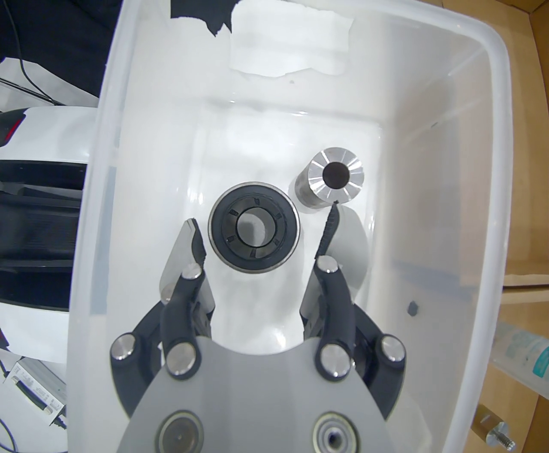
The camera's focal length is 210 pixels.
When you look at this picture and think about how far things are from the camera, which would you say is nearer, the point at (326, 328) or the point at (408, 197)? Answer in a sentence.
The nearer to the camera, of the point at (326, 328) and the point at (408, 197), is the point at (326, 328).
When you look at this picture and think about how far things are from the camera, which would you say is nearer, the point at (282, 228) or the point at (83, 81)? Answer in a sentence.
The nearer to the camera, of the point at (282, 228) and the point at (83, 81), is the point at (282, 228).
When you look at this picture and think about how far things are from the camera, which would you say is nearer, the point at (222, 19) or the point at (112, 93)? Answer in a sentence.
The nearer to the camera, of the point at (222, 19) and the point at (112, 93), is the point at (112, 93).
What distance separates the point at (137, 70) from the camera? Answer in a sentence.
Along the camera's viewing axis, the point at (137, 70) is 100 millimeters out.
